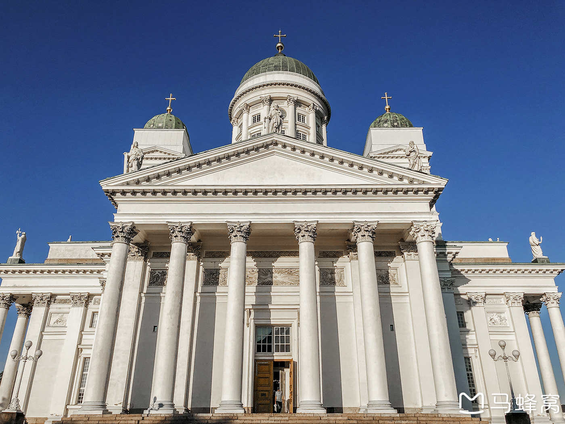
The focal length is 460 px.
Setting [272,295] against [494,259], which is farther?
[494,259]

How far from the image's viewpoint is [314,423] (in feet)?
54.2

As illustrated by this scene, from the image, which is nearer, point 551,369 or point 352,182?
point 352,182

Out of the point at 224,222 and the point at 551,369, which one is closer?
the point at 224,222

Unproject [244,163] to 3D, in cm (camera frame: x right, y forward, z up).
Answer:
(-187, 2256, 240)

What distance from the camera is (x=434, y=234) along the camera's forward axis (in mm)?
21375

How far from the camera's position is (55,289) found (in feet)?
107

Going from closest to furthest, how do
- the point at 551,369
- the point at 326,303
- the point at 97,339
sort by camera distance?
the point at 97,339, the point at 326,303, the point at 551,369

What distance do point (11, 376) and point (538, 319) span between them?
119 feet

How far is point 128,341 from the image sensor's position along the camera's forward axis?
2139cm

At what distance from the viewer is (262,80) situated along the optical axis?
39.0 metres

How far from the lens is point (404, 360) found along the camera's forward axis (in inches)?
842

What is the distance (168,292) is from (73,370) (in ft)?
45.8

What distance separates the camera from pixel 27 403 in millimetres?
28641

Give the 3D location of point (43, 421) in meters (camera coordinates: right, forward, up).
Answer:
(-14.52, 27.72, -12.71)

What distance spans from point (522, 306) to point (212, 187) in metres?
23.2

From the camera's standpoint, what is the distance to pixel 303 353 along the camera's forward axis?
62.2 ft

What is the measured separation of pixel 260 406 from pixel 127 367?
6.42 metres

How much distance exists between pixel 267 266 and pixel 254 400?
652 cm

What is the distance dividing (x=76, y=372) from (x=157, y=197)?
1519 cm

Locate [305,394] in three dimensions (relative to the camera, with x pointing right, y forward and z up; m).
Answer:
(0.93, 18.20, -7.28)

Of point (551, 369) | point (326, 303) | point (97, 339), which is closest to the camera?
point (97, 339)

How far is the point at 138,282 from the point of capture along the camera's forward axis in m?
23.0
